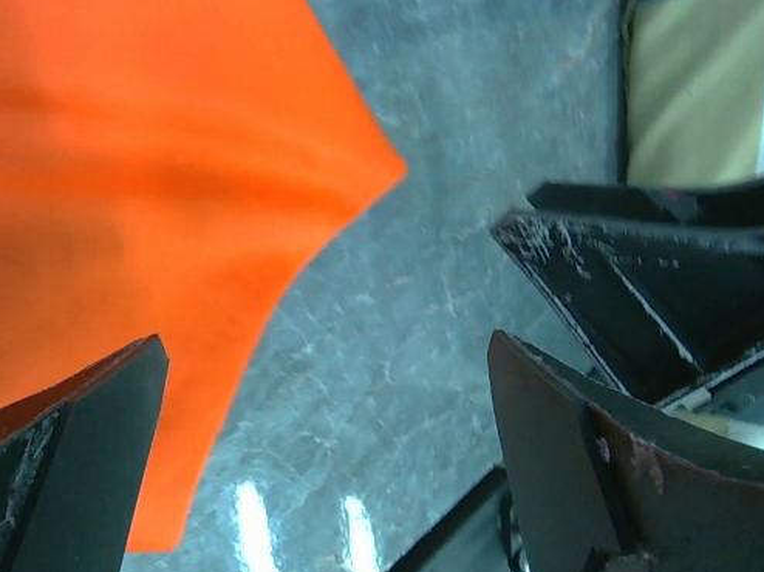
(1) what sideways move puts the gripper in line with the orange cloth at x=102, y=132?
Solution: 7.2cm left
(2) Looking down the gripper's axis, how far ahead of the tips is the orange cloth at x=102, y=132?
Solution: 8.0cm
